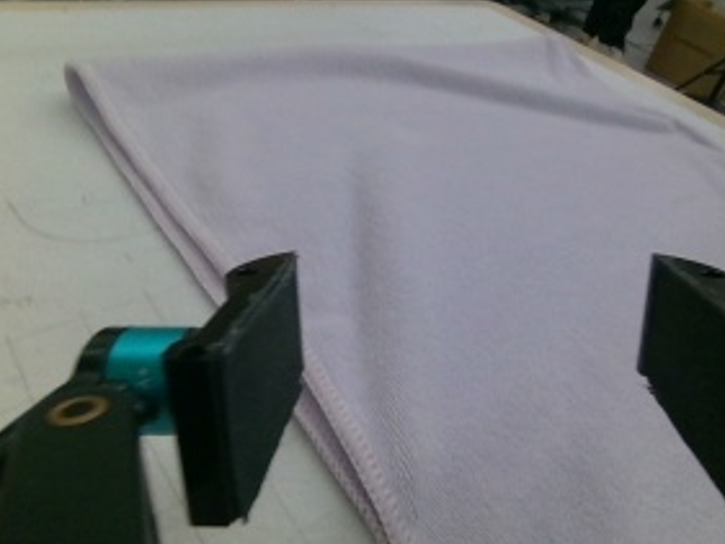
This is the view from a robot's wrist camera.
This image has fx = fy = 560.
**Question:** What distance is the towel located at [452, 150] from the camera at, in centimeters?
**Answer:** 31

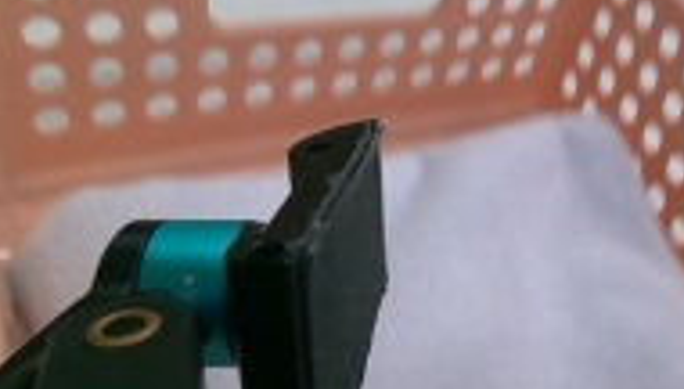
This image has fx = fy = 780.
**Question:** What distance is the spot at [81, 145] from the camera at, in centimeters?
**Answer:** 26

